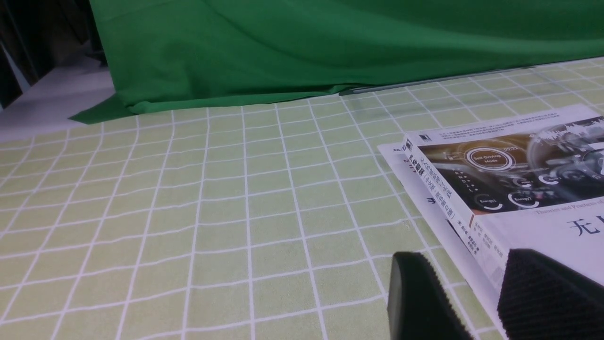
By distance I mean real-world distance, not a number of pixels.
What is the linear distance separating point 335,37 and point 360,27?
0.124 feet

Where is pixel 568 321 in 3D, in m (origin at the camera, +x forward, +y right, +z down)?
(0.092, 0.057, 0.032)

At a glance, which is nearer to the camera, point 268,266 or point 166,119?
point 268,266

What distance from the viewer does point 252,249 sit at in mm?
378

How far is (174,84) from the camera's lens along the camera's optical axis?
0.637m

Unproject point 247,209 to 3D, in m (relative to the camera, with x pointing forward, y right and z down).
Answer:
(0.430, -0.057, 0.035)

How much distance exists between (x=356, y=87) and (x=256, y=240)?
35.4cm

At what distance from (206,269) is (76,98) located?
0.522 m

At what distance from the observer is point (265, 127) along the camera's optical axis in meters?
0.590

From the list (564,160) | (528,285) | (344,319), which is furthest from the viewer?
(564,160)

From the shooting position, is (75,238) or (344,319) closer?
(344,319)

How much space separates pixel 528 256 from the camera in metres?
0.108

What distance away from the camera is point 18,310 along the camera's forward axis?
1.092ft

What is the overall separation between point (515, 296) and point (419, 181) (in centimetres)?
32.7

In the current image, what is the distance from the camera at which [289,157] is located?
513mm

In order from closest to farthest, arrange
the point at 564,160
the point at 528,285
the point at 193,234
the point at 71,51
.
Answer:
the point at 528,285, the point at 564,160, the point at 193,234, the point at 71,51

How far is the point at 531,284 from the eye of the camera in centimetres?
10.4

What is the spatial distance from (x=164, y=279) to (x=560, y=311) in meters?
0.316

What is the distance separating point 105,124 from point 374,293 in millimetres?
495

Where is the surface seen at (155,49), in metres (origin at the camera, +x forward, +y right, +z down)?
(0.604, -0.210, -0.178)

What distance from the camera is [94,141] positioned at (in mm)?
587

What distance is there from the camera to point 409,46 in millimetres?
615

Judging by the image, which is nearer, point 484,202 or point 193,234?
point 484,202
